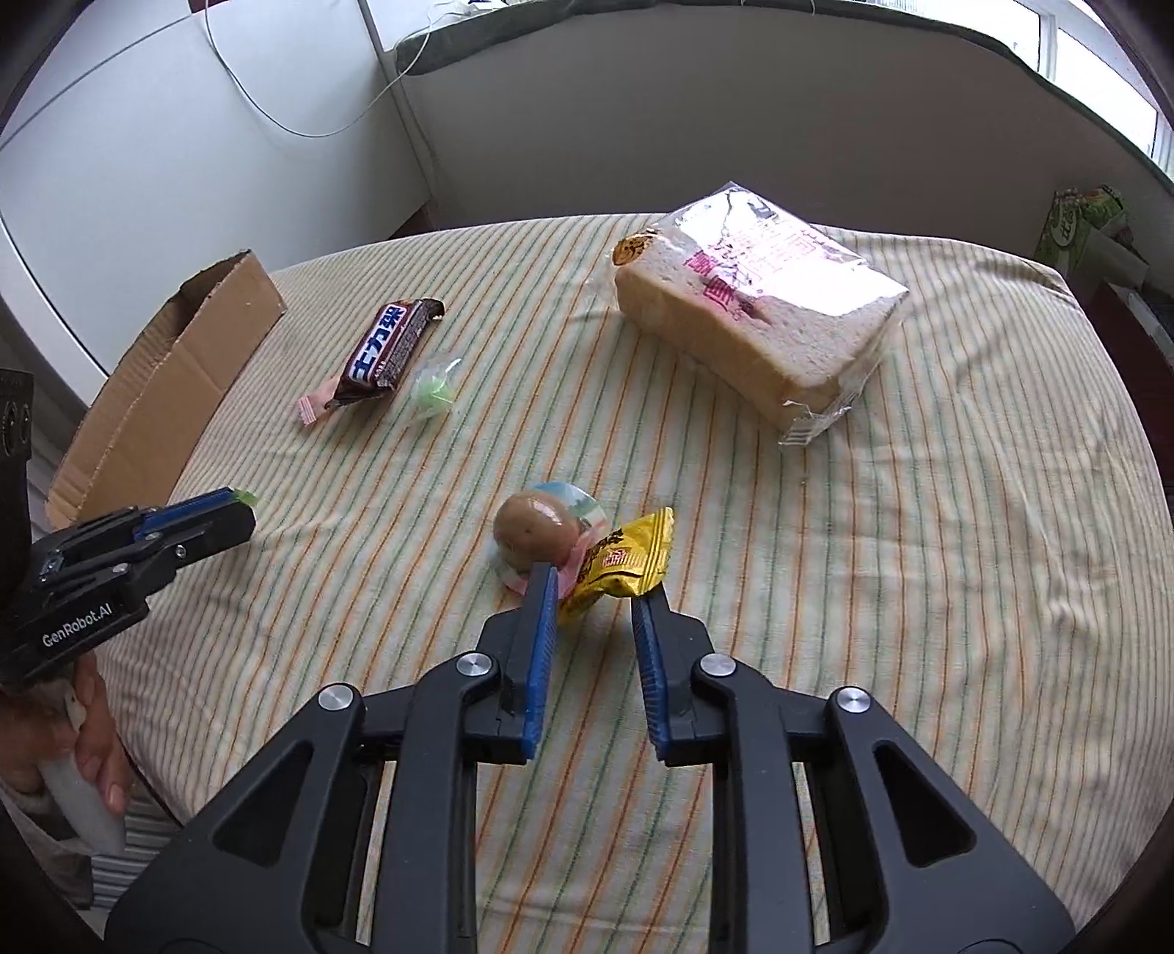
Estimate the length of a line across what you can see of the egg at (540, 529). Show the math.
Real span ≈ 2.7 cm
Endpoints: (493, 537), (577, 523)
Apparent span = √((577 - 493)² + (537 - 523)²) = 85 px
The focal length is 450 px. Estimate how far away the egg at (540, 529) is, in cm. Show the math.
Depth = focal length × real span / apparent span = 450 × 2.7 / 85 = 14.3 cm
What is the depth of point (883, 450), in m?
0.144
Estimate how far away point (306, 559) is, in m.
0.159
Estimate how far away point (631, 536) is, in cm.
11.7
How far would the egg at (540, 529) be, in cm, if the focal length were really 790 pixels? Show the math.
Depth = focal length × real span / apparent span = 790 × 2.7 / 85 = 25.1 cm
